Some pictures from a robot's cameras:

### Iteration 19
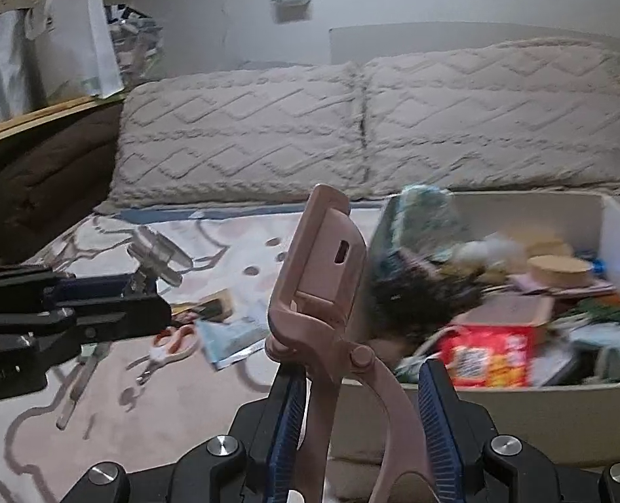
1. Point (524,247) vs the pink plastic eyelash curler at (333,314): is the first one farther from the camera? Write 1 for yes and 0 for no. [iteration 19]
1
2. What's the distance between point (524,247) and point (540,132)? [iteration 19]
about 50cm

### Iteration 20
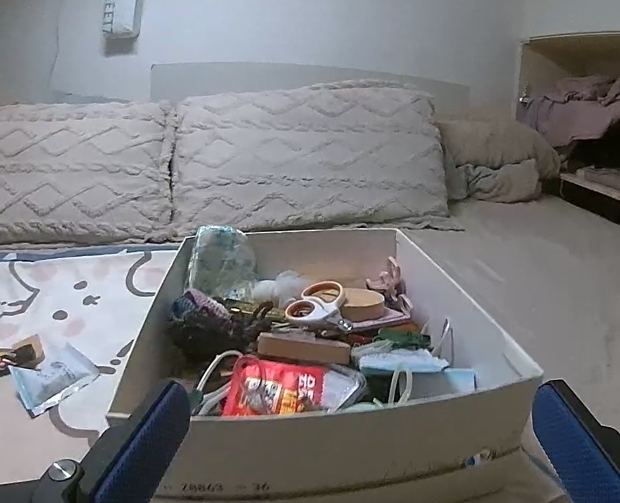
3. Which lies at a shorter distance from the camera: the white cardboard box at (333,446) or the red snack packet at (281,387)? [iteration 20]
the white cardboard box

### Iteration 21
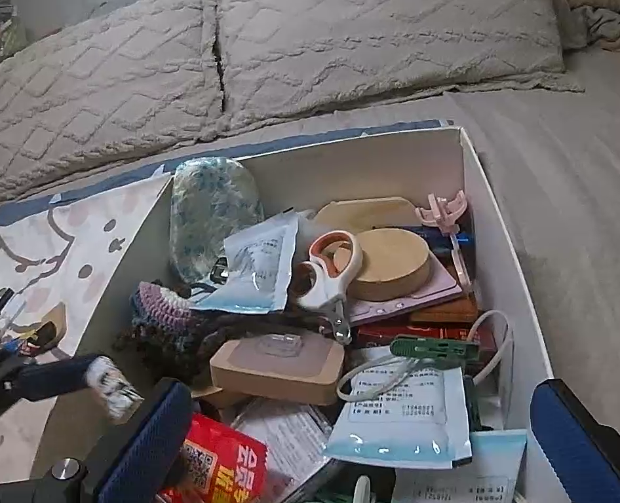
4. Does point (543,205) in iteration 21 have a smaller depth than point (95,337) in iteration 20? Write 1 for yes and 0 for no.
1
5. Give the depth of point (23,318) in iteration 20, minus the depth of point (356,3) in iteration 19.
-71cm
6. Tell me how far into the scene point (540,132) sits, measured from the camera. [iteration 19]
about 75cm
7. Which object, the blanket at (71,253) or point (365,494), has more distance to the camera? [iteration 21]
the blanket at (71,253)
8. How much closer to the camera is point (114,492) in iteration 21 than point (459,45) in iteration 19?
107cm
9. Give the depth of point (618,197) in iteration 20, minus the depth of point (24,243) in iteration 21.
37cm
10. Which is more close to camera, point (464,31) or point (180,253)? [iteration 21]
point (180,253)
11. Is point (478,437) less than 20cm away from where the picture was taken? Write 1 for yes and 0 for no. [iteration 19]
1
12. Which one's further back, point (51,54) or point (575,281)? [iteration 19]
point (51,54)
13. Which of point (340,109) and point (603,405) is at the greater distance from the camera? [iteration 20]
point (340,109)
